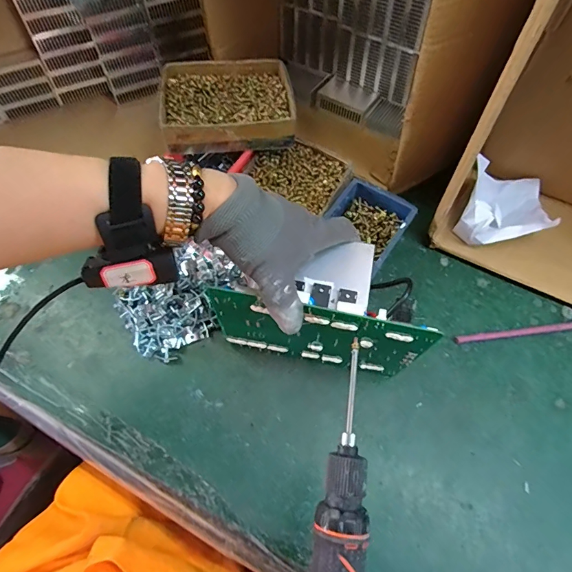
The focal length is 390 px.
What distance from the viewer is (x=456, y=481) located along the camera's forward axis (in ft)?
1.300

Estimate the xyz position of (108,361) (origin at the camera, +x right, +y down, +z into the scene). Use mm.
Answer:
(-204, 87, 451)

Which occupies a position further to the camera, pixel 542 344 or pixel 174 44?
pixel 174 44

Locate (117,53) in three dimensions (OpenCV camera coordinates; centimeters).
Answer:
(-26.9, -37.1, 63.0)

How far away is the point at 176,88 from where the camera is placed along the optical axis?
1.792 feet

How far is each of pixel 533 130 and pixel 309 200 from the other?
30.5cm

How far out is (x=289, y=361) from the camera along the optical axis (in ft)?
1.469

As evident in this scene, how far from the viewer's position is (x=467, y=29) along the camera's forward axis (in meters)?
0.375

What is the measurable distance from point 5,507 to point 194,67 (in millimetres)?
844

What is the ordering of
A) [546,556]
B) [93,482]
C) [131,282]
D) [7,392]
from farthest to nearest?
[93,482]
[7,392]
[546,556]
[131,282]

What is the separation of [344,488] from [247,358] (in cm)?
20.1

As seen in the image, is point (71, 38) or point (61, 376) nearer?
point (61, 376)

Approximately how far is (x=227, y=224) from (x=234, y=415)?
23.5cm

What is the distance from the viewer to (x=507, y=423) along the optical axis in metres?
0.424

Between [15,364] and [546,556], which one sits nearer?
[546,556]

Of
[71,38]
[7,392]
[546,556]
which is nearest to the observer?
[546,556]

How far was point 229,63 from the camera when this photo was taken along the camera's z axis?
1.863 ft

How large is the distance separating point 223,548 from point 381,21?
66.6 cm

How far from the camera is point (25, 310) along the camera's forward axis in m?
0.483

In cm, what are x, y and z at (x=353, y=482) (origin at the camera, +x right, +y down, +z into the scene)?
(4.9, 14.4, 28.9)

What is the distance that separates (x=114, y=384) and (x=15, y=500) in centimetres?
52.9

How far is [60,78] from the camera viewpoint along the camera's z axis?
0.640 m

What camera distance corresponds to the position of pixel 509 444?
0.413 meters
